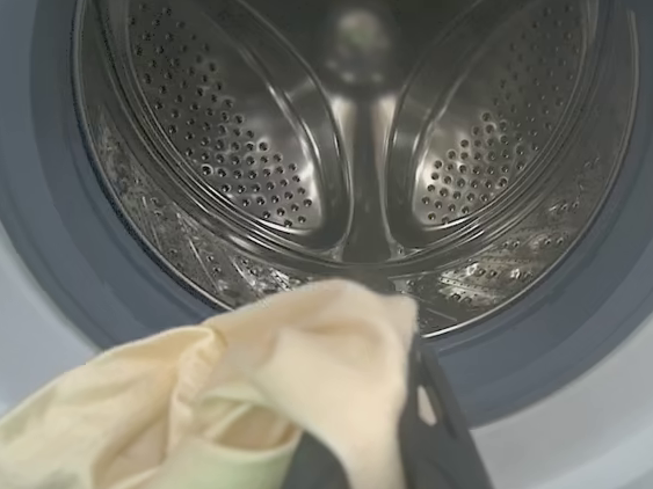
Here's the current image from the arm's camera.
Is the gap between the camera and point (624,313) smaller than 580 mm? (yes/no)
Yes
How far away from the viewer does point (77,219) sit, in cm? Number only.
30
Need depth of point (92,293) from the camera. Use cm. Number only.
30
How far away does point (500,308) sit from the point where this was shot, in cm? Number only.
37
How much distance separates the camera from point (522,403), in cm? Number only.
32
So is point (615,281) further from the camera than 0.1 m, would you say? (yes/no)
Yes
